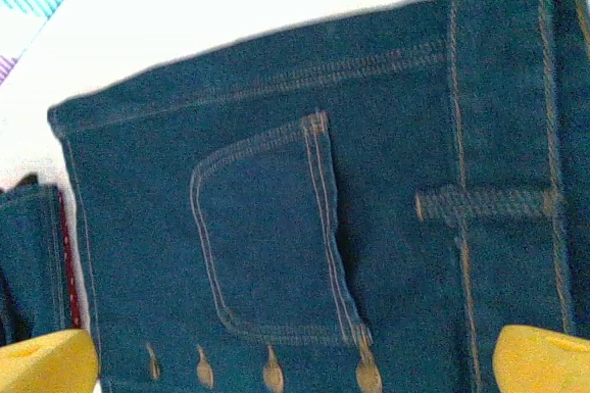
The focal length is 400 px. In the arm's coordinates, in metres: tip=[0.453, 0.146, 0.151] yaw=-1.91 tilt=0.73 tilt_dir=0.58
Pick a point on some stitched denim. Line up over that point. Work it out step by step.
Stitched denim: at (388, 179)
Spot straight below the gripper: (444, 259)
Offset right in the image: about -0.029 m
Offset up in the image: about 0.040 m
Image right, in the arm's axes = (cos(yaw), sin(yaw)) = (cos(-1.91), sin(-1.91)) = (-0.333, -0.943)
Image up, in the arm's axes = (-sin(yaw), cos(yaw)) = (0.943, -0.333)
Move = offset right * image right + offset up * image up = -0.029 * (-0.333, -0.943) + 0.040 * (0.943, -0.333) = (0.047, 0.014) m
New position = tip + move = (0.453, 0.146) + (0.047, 0.014) = (0.500, 0.160) m
Length of the move = sqrt(0.047^2 + 0.014^2) = 0.049 m
Already lined up (within 0.02 m)? 0.049 >= 0.02, so no
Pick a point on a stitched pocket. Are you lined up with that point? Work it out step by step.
Stitched pocket: at (263, 194)
Spot straight below the gripper: (444, 259)
Offset right in the image: about -0.114 m
Offset up in the image: about 0.032 m
Image right, in the arm's axes = (cos(yaw), sin(yaw)) = (cos(-1.91), sin(-1.91)) = (-0.333, -0.943)
Image up, in the arm's axes = (-sin(yaw), cos(yaw)) = (0.943, -0.333)
Move = offset right * image right + offset up * image up = -0.114 * (-0.333, -0.943) + 0.032 * (0.943, -0.333) = (0.068, 0.097) m
New position = tip + move = (0.453, 0.146) + (0.068, 0.097) = (0.521, 0.243) m
Length of the move = sqrt(0.068^2 + 0.097^2) = 0.118 m
Lined up (within 0.02 m)? 0.118 >= 0.02, so no
